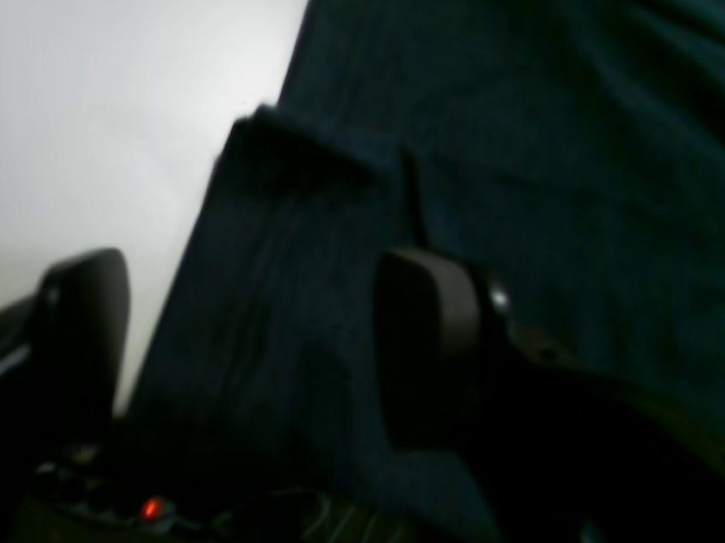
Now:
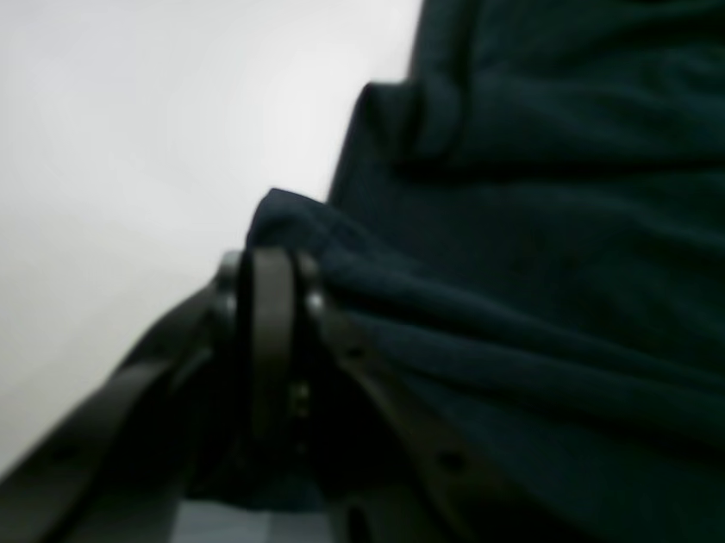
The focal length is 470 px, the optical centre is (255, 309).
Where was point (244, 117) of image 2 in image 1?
out of view
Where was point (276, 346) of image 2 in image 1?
moved
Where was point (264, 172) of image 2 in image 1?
out of view
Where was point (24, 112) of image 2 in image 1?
out of view
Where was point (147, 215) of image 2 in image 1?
out of view
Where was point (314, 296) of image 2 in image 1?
on the gripper
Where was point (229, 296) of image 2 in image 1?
on the gripper
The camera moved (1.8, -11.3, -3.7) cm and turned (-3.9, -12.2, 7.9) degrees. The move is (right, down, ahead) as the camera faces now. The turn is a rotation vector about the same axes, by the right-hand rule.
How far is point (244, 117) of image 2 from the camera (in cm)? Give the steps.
Same point in image 1: out of view, so can't triangulate
Depth by eye ≈ 18.0 cm
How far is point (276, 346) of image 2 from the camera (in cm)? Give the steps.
Same point in image 1: it moved, so can't triangulate
Depth by eye ≈ 10.3 cm
